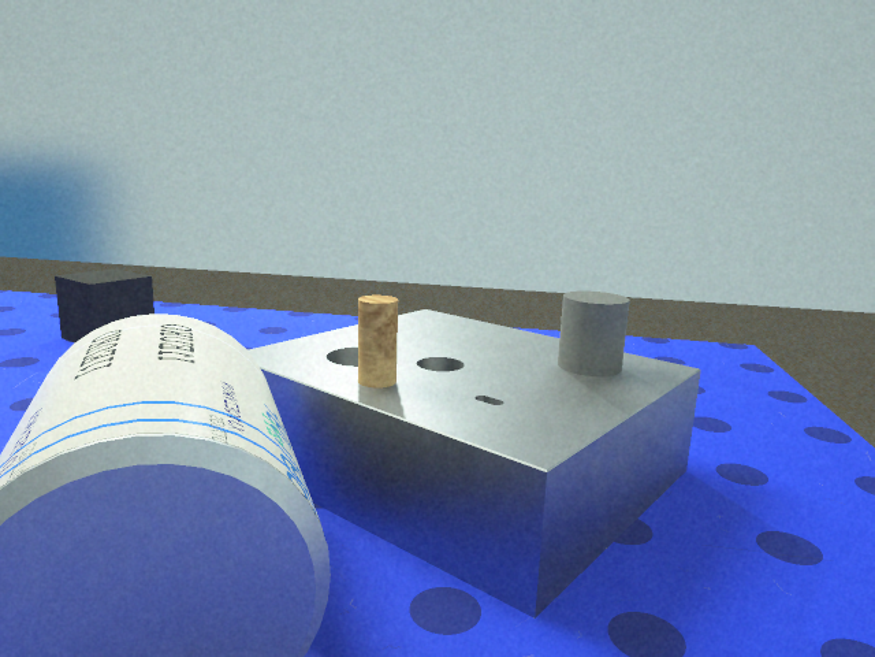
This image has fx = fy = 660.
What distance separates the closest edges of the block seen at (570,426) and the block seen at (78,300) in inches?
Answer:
Around 8 inches
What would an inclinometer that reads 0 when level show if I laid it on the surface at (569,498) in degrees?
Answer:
Around 90°
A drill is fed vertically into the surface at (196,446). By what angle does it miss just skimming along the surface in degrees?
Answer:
Around 43°
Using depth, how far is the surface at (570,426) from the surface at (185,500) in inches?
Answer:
Around 5 inches
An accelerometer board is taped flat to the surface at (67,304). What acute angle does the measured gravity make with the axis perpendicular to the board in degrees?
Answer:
Around 90°
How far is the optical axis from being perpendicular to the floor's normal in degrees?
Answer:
Around 14°
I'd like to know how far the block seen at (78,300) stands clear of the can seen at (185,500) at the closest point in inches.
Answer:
Around 9 inches
